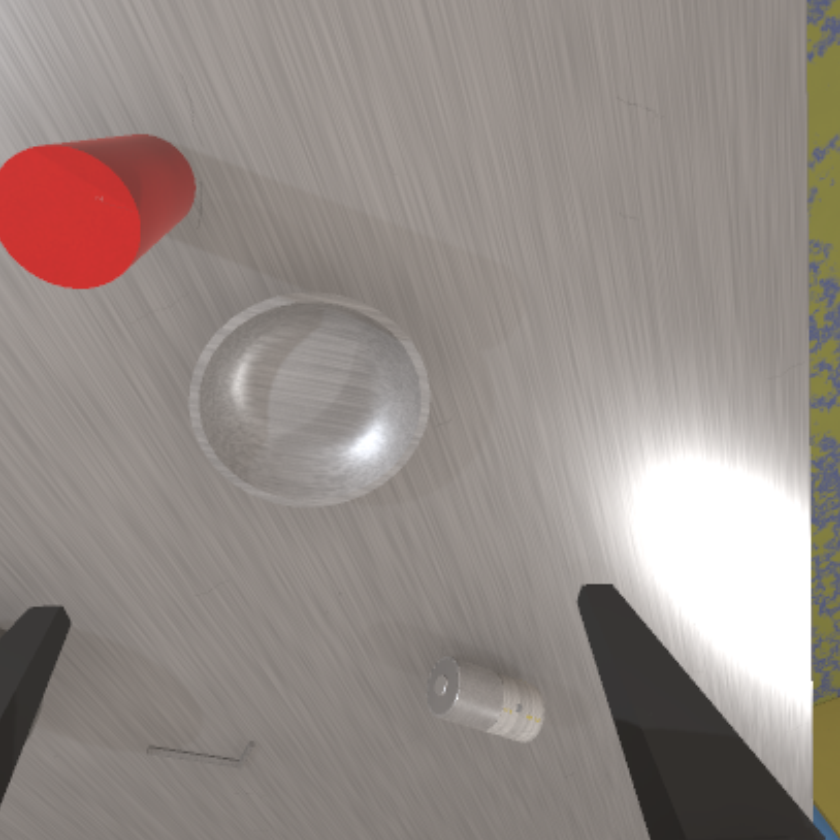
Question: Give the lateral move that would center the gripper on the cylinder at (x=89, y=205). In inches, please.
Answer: 1.7 in to the left to line up with the cylinder at (x=89, y=205).

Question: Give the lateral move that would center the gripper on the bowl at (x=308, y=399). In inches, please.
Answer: 0.5 in to the left to line up with the bowl at (x=308, y=399).

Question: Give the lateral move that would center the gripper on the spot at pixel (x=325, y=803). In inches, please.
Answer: 0.8 in to the left to line up with the spot at pixel (x=325, y=803).

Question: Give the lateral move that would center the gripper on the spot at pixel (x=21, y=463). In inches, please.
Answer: 4.5 in to the left to line up with the spot at pixel (x=21, y=463).

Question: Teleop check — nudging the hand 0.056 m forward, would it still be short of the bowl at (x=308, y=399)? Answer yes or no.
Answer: Yes

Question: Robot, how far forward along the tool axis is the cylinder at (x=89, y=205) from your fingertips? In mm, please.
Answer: Around 44 mm to go.

